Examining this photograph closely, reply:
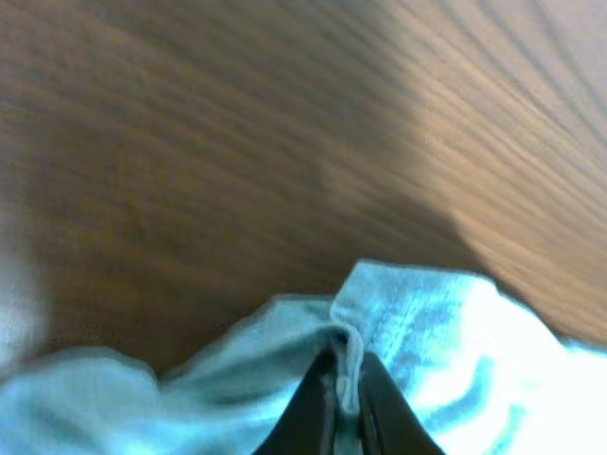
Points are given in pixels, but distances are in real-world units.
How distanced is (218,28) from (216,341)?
8.5 cm

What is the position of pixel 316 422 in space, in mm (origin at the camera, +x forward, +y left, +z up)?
(62, -2, -30)

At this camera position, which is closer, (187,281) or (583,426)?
(187,281)

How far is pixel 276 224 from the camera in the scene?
12.3 cm

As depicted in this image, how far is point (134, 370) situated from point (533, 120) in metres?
0.169

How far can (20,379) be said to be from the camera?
0.331 ft

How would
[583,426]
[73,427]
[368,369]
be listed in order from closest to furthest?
[368,369] < [73,427] < [583,426]

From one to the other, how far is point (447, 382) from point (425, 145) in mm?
81

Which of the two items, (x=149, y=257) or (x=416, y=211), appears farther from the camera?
(x=416, y=211)

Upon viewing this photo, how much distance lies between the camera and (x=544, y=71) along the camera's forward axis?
0.161m

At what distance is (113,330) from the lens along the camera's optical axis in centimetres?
10.8

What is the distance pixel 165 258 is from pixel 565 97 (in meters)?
0.174

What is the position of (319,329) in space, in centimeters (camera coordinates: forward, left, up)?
(11.4, -0.5, -2.8)

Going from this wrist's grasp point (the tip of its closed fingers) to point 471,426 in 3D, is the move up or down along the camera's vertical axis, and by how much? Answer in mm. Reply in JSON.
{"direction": "down", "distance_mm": 39}

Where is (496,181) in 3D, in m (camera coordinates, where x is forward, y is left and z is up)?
(0.156, -0.077, 0.018)

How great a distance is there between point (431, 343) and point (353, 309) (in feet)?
0.096

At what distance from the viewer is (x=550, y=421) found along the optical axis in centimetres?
17.9

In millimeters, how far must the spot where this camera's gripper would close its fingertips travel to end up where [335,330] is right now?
20

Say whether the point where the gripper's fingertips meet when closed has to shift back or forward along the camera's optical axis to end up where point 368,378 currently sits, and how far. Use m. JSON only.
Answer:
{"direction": "back", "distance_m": 0.019}

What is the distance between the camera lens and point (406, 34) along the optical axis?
133 mm

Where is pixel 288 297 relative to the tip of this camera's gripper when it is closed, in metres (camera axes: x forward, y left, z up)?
(0.032, 0.014, 0.013)

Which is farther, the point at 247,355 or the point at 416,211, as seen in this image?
the point at 416,211

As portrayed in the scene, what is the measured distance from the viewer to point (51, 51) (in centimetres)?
9.8

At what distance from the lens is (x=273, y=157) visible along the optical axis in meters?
0.120

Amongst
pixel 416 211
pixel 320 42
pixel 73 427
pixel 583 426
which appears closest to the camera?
pixel 73 427

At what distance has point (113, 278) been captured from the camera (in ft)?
0.352
